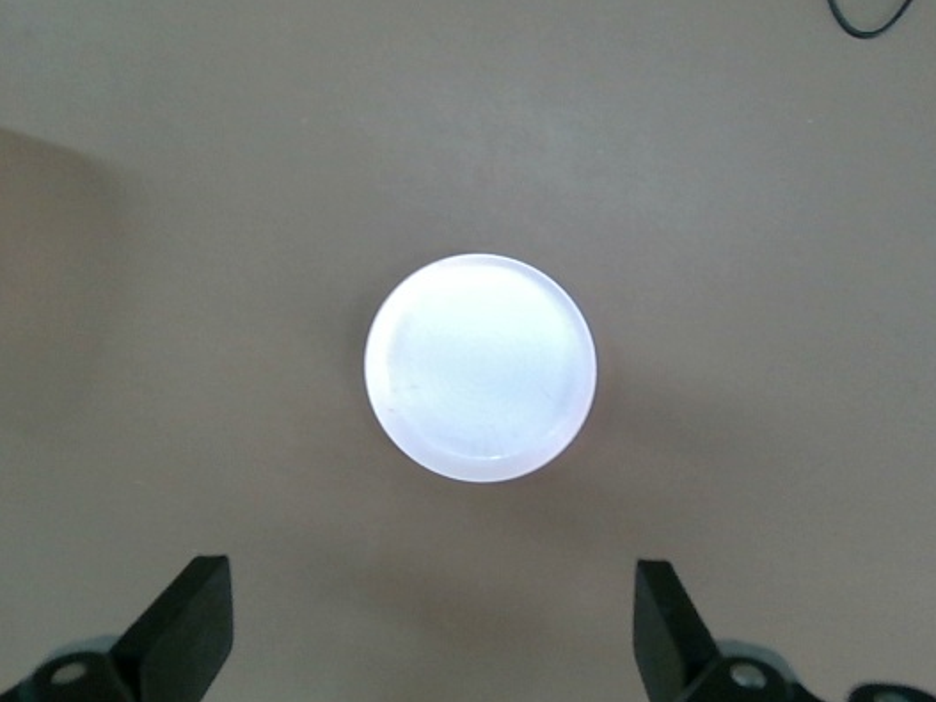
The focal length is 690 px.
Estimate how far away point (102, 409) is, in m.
0.606
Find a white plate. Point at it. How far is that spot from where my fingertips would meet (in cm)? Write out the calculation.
Where the fingertips would meet: at (440, 576), depth ~ 16.4 cm
White plate: at (478, 368), depth ~ 56.5 cm
Forward = object depth - fingertip depth = 56.5 - 16.4 = 40.1 cm
Right of the fingertips ~ 0.5 cm
Down from the fingertips ~ -2.5 cm
Distance = sqrt(forward**2 + right**2 + down**2) = sqrt(40.1**2 + 0.5**2 + (-2.5)**2) = 40.2 cm
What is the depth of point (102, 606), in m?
0.627
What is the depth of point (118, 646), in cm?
11.4
